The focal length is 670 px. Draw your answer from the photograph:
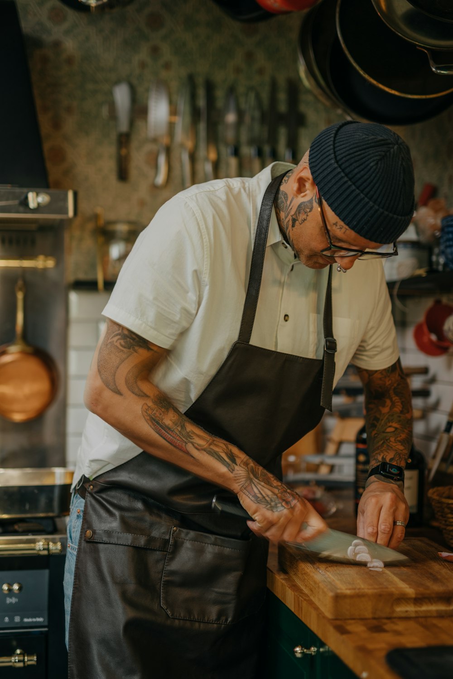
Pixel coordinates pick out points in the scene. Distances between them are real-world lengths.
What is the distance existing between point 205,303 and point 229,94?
6.31ft

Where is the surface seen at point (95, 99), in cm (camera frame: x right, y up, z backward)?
(-57, 105, -293)

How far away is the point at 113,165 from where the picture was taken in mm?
2965

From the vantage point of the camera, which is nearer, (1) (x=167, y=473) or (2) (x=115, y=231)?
(1) (x=167, y=473)

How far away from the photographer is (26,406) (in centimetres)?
275

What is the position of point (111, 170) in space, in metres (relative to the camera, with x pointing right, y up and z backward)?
(-0.51, 0.75, -2.96)

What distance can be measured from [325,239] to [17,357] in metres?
1.78

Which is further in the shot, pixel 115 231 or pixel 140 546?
pixel 115 231

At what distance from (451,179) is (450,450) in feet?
3.43

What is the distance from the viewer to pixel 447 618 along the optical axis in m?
1.25

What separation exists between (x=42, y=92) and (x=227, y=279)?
1939mm

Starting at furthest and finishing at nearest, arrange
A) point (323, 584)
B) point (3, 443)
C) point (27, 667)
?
point (3, 443)
point (27, 667)
point (323, 584)

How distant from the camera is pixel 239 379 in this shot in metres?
1.43

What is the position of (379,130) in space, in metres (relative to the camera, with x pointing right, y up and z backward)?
(0.28, 0.39, -1.24)

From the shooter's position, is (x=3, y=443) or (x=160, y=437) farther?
(x=3, y=443)

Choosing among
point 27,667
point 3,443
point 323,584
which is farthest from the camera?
point 3,443

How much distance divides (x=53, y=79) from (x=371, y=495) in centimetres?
228

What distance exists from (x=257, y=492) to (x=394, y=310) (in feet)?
5.65

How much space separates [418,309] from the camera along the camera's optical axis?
8.89 feet

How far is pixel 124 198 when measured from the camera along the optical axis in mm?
2988

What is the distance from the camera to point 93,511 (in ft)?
4.83

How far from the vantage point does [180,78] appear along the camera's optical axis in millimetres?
3000

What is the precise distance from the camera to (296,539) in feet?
4.48
